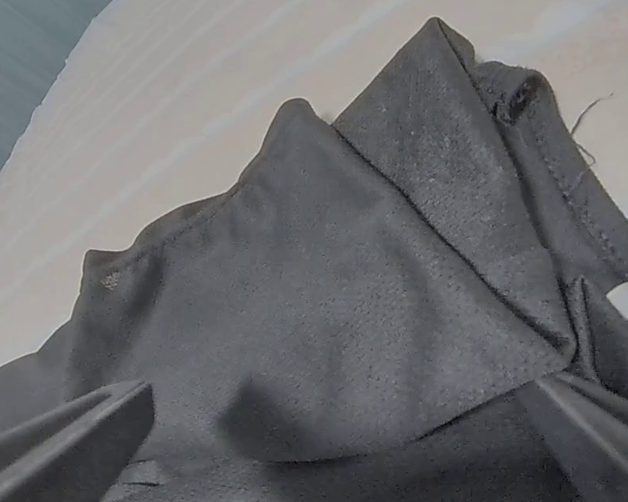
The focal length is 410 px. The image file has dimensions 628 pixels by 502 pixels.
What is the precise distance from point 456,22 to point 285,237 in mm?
110

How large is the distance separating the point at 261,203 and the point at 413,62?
0.245 feet

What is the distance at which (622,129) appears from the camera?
0.09m

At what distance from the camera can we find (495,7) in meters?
0.14

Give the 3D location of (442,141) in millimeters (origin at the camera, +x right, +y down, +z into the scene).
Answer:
(35, -29, 107)

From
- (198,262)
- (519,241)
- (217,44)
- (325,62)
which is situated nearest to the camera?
(519,241)

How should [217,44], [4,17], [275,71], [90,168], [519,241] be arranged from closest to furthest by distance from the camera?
[519,241], [275,71], [217,44], [90,168], [4,17]

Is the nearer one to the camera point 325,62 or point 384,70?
point 384,70

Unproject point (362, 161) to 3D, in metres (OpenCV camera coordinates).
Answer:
(0.015, -0.028, 0.125)

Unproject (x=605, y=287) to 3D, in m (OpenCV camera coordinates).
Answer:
(0.064, 0.010, 0.081)

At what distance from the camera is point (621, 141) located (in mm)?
92

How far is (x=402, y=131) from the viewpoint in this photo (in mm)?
120

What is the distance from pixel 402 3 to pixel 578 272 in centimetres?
15.2

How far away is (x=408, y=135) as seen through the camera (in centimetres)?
11.8

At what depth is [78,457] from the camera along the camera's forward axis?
6.8 cm

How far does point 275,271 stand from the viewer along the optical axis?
14.2 centimetres

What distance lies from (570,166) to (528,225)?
24 millimetres

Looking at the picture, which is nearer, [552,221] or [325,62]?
[552,221]

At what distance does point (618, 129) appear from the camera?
0.09 meters

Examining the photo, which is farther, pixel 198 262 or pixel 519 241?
pixel 198 262

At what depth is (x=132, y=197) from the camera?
258mm

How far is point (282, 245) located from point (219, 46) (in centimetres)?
21.1

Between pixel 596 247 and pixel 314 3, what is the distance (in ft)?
0.70
